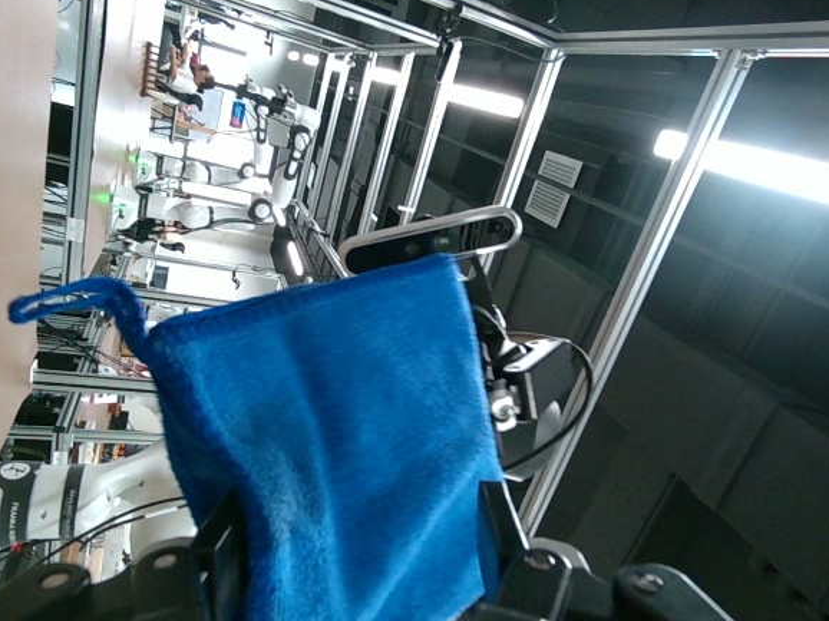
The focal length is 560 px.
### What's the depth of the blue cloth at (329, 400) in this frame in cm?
15.0

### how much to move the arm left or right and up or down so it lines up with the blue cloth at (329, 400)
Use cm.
left 1.0, up 4.1

